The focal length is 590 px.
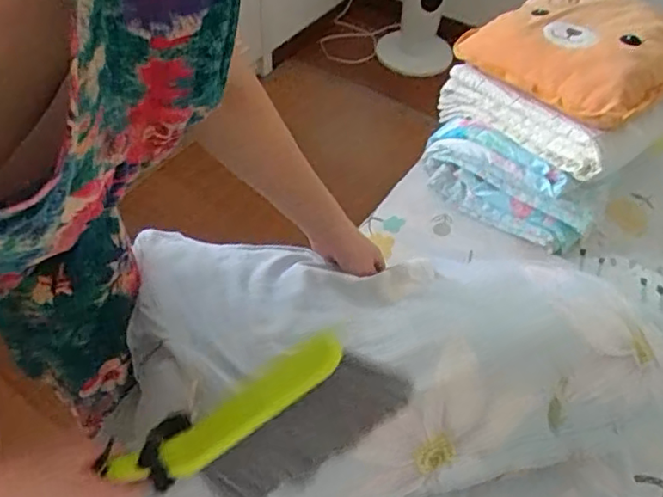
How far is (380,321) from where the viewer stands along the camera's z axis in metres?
0.65

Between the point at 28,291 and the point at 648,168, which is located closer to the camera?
the point at 28,291

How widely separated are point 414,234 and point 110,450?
727mm

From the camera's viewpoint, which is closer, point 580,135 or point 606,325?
point 606,325

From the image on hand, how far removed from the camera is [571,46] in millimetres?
978

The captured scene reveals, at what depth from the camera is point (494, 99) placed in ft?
3.44

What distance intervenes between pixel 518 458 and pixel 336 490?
0.20 m

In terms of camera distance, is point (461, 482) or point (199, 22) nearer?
point (199, 22)

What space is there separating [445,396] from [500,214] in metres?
0.54

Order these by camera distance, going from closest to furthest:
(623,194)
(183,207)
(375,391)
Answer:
(375,391), (623,194), (183,207)

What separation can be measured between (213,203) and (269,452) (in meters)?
1.41

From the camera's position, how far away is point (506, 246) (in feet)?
3.34

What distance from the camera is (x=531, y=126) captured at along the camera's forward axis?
100.6 cm

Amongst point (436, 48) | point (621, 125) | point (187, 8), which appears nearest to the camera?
point (187, 8)

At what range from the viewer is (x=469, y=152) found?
105.7cm

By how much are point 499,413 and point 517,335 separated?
95 mm

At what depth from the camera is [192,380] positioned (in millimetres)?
564

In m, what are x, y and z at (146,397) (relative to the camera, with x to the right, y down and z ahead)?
(-0.191, 0.154, 0.604)

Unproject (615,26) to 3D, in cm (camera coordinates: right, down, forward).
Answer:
(46.7, -36.7, 99.6)

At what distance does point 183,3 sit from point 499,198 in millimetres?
841

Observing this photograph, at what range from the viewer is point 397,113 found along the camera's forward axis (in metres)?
2.23

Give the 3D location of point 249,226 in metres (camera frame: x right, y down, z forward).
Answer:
(-0.252, -0.067, 1.815)

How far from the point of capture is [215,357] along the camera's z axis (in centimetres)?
58.6
